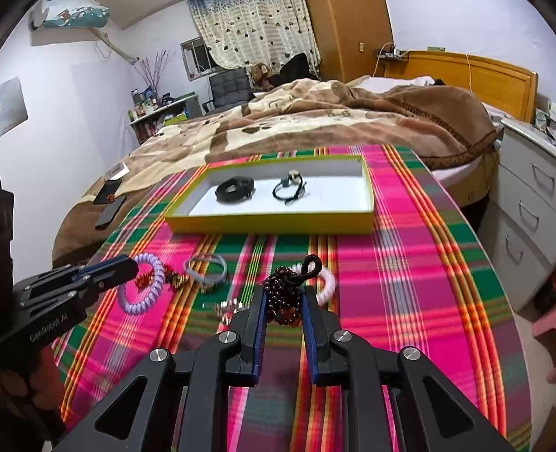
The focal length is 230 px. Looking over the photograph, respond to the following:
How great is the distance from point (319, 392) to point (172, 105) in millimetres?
2668

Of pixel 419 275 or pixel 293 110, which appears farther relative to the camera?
pixel 293 110

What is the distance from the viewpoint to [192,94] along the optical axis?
223.0 cm

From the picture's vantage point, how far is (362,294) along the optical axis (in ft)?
0.606

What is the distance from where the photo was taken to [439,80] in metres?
0.753

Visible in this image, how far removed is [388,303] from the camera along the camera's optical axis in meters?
0.172

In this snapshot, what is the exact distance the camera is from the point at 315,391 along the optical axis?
0.129m

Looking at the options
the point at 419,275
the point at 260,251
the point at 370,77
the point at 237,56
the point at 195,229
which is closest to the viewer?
the point at 419,275

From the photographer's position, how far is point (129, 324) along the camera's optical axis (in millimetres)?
198

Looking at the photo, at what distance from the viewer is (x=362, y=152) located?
1.352ft

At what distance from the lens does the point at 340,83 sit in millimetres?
1180

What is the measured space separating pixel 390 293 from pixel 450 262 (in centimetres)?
8.2

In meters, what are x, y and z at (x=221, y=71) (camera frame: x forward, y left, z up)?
(2.140, 0.656, 1.807)

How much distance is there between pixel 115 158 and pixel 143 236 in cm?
206.7

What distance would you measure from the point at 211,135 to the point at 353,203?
2.747ft

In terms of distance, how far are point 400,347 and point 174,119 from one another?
2.533m

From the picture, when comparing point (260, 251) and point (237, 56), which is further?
point (237, 56)

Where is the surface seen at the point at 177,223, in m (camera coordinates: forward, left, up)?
(0.299, 0.142, 0.004)

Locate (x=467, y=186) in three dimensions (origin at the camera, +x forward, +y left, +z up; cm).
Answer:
(55.6, -63.2, 14.2)

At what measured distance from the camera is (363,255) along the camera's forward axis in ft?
0.718

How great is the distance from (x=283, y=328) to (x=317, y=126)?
0.749 meters

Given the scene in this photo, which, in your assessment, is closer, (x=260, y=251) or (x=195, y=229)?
(x=260, y=251)

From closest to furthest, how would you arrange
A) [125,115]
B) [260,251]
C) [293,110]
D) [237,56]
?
[260,251], [293,110], [125,115], [237,56]
